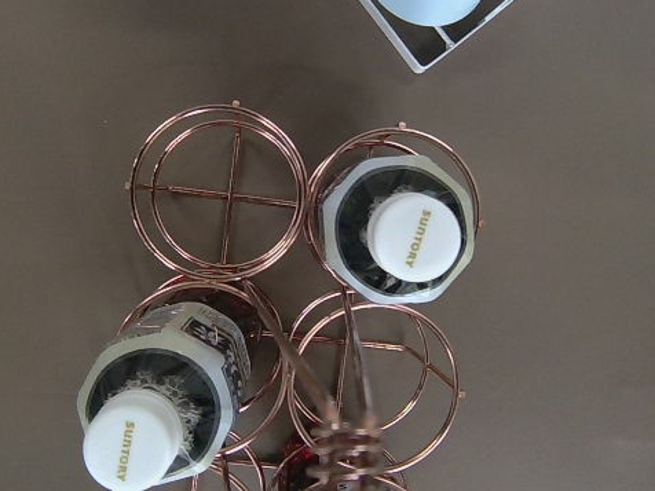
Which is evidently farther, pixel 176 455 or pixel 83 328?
pixel 83 328

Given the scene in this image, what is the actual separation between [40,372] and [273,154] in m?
0.21

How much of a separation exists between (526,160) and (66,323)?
328mm

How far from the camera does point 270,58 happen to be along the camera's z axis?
1.383ft

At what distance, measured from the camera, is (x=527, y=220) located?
445 mm

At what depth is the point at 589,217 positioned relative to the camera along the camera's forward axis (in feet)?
1.48

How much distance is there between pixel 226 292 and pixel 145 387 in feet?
0.59

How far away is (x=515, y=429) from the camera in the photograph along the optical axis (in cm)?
45.3

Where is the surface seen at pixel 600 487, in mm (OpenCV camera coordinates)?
(191, 170, 461)

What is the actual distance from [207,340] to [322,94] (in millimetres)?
209

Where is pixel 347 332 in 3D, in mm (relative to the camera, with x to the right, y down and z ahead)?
(13, 56, 420)

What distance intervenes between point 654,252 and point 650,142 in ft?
0.25

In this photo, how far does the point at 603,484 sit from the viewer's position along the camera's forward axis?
0.46m

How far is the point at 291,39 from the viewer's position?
42.2 centimetres

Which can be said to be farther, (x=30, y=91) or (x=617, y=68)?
(x=617, y=68)

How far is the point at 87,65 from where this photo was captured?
16.12 inches

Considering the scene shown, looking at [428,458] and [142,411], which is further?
[428,458]

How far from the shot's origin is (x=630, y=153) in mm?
450

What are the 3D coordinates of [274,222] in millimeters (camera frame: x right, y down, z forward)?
(-36, -16, 428)

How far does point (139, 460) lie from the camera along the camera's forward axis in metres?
0.23

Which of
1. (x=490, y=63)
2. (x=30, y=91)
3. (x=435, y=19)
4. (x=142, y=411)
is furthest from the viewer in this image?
(x=490, y=63)

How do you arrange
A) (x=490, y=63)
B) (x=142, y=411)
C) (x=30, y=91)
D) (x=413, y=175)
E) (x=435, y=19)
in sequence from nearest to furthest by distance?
(x=142, y=411) < (x=413, y=175) < (x=435, y=19) < (x=30, y=91) < (x=490, y=63)

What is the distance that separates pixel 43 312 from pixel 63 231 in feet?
0.18
